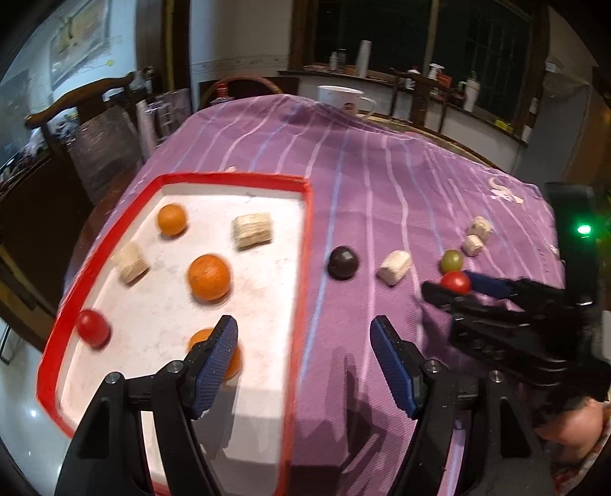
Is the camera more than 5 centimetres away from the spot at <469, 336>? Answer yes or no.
yes

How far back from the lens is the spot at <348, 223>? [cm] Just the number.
24.8

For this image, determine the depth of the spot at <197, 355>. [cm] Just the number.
8.2

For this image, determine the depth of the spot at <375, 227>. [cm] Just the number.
24.8

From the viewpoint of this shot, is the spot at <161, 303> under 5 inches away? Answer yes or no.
no

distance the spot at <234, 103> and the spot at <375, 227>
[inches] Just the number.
14.5

